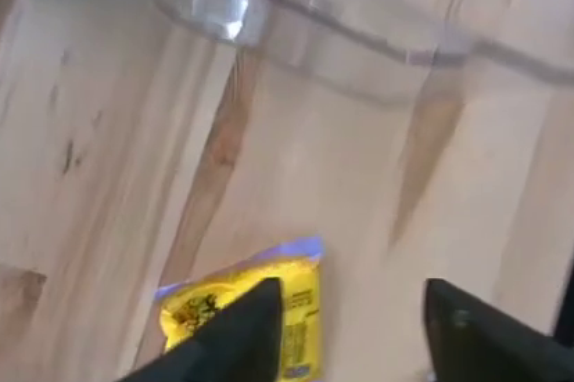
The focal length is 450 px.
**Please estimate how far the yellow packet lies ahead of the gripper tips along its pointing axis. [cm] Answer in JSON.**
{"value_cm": 7.7}

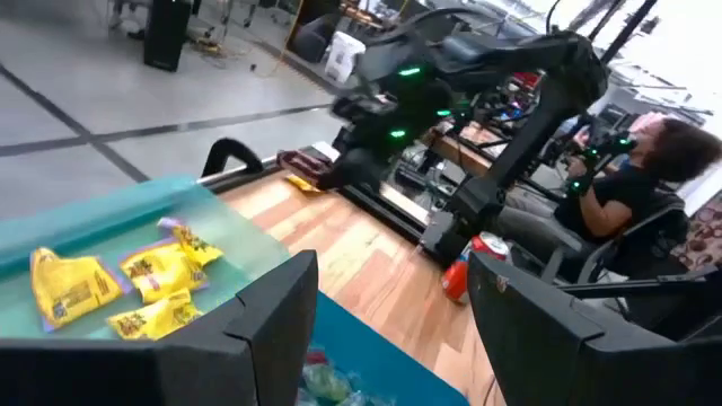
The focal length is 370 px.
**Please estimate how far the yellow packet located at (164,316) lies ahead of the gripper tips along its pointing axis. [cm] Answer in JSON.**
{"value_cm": 19.7}

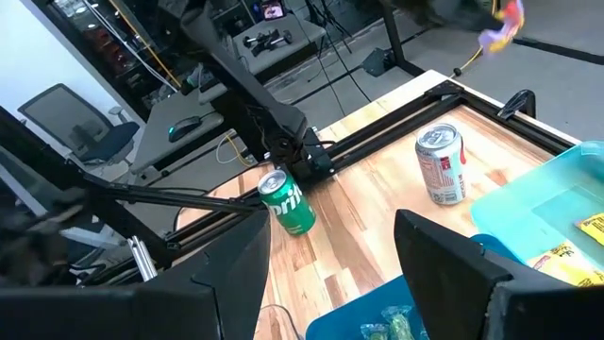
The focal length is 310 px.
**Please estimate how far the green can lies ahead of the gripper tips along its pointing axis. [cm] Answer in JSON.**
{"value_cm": 36.8}

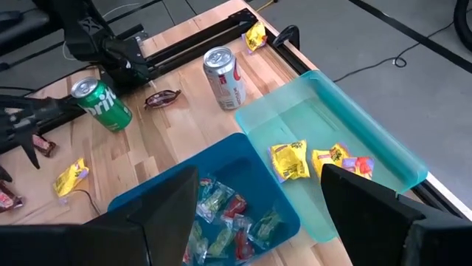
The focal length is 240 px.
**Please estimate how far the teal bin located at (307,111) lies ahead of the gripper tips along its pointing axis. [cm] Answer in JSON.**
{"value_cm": 37.5}

